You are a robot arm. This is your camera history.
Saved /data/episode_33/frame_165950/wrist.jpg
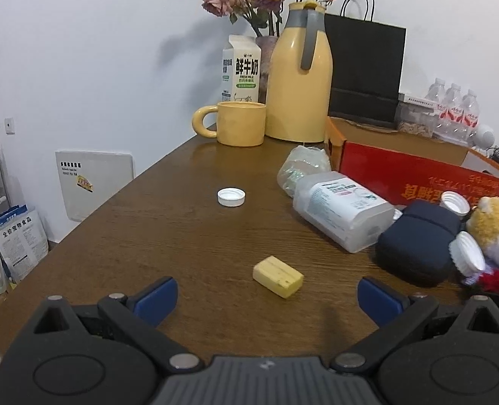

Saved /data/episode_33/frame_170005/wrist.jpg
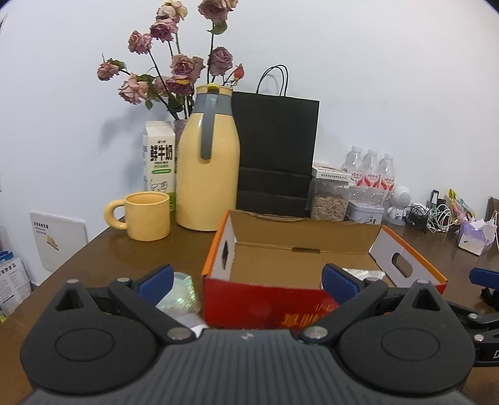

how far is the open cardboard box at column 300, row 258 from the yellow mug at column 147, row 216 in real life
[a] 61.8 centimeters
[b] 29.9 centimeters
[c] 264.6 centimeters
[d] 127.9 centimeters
b
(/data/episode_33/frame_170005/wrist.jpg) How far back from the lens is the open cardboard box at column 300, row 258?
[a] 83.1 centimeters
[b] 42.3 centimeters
b
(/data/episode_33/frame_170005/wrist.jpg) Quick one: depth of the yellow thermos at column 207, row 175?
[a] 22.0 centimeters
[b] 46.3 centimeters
b
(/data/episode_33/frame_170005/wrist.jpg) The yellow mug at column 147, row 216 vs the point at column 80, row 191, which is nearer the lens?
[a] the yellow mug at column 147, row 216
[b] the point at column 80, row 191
a
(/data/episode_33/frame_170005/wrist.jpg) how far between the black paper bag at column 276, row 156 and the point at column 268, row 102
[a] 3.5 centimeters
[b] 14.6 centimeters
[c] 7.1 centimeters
b
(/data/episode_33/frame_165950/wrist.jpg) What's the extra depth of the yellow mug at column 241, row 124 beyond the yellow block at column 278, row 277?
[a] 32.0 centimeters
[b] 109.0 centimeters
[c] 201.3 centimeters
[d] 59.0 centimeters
a
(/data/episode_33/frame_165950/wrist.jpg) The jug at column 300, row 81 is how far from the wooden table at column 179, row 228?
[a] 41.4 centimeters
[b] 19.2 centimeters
a
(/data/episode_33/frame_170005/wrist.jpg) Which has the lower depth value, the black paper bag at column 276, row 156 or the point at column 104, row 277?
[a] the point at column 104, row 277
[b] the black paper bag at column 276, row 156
a
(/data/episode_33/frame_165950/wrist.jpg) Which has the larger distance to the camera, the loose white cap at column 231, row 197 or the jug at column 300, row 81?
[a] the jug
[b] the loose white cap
a
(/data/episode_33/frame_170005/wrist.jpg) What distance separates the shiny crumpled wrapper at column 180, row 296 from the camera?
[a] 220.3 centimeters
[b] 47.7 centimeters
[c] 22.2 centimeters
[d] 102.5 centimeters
c
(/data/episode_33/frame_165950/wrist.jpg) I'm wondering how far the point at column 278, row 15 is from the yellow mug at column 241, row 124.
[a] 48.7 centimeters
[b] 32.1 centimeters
b
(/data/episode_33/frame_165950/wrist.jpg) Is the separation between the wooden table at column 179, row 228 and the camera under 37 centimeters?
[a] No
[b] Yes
b
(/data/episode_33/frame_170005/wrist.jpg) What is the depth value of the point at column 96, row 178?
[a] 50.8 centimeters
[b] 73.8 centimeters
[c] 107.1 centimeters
b
